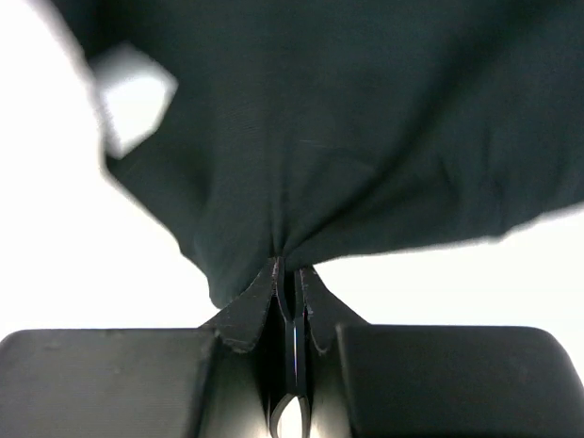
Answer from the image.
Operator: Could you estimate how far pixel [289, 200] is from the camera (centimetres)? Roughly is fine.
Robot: 17 centimetres
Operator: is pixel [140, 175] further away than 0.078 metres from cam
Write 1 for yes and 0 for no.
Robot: 1
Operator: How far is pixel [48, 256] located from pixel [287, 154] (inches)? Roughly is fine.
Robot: 5 inches
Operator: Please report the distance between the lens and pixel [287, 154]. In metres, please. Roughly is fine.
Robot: 0.17 metres
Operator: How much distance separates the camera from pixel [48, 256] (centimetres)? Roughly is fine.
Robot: 19 centimetres
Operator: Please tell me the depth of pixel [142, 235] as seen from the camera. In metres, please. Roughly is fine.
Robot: 0.18 metres
